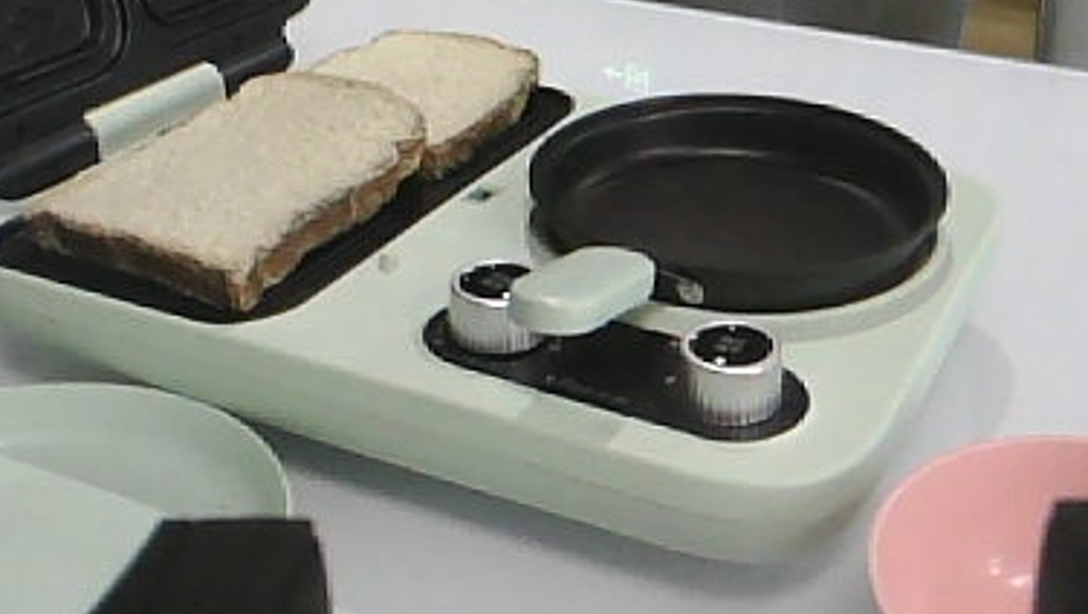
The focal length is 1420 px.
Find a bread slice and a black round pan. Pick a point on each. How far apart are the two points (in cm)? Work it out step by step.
Bread slice: at (215, 207), depth ≈ 52.1 cm
Black round pan: at (762, 201), depth ≈ 58.8 cm
Offset across the image ≈ 20.5 cm
Depth offset = 58.8 - 52.1 = 6.7 cm
Straight-line distance = sqrt(offset across the image^2 + depth offset^2) = sqrt(20.5^2 + 6.7^2) = 21.6 cm
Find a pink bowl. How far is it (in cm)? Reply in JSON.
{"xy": [956, 545], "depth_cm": 41.9}
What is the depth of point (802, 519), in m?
0.422
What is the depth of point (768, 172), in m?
0.613
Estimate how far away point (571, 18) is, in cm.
96.8
